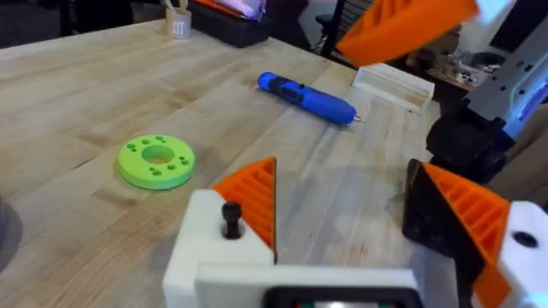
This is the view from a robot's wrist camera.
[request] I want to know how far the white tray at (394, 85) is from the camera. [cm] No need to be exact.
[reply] The camera sees the white tray at (394, 85) at a depth of 78 cm.
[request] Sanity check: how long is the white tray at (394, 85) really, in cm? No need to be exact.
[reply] End to end, the white tray at (394, 85) spans about 19 cm.
